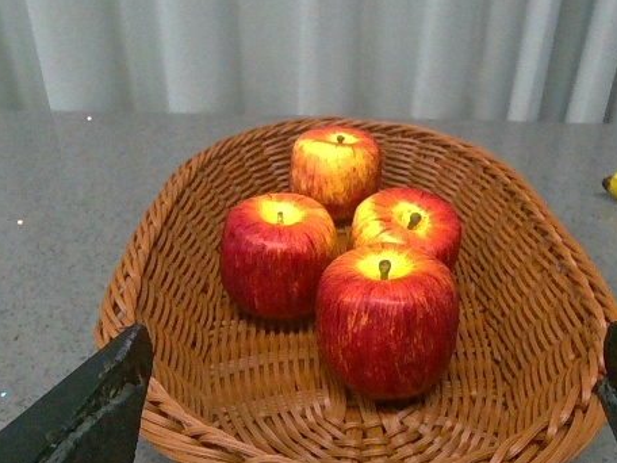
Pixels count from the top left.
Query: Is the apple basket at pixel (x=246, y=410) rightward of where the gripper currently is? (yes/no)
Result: No
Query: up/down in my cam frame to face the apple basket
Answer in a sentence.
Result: It has to go down to point at the apple basket.
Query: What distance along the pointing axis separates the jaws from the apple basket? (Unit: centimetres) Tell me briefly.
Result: Still 10 centimeters.
